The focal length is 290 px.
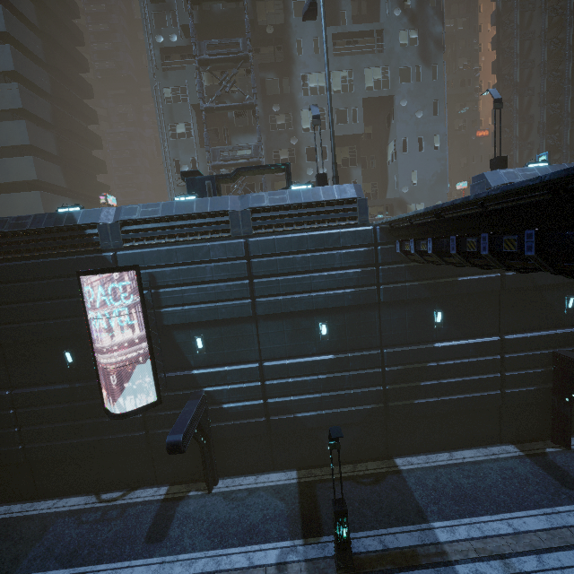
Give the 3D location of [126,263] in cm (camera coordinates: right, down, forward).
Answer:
(-731, -108, 1304)

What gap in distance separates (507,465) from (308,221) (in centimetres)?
1509

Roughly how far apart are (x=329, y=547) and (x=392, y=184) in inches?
1107

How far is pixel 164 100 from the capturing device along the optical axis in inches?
998

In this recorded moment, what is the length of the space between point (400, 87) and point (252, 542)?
1327 inches

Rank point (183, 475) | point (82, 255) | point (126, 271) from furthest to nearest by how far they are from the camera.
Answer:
point (183, 475)
point (82, 255)
point (126, 271)

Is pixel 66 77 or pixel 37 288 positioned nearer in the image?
pixel 37 288

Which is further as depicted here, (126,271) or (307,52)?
(307,52)

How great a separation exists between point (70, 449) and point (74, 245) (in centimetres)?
998

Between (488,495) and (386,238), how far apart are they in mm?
11970

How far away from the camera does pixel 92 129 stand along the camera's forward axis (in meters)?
53.8

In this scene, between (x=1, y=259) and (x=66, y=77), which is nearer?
(x=1, y=259)

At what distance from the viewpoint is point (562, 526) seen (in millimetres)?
10820

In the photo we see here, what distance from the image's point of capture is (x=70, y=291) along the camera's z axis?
1310 centimetres

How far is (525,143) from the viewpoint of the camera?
34344mm

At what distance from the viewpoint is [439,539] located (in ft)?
35.4

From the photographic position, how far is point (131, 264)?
13047 mm

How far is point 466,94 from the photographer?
49.0 metres

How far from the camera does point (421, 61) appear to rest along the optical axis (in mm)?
25703

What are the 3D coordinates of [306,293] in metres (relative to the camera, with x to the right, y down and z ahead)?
(0.91, 0.32, 13.61)

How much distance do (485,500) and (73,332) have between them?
1960 centimetres

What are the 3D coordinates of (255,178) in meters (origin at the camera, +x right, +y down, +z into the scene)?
(-2.78, -9.42, 25.02)

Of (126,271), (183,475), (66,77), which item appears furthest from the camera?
(66,77)
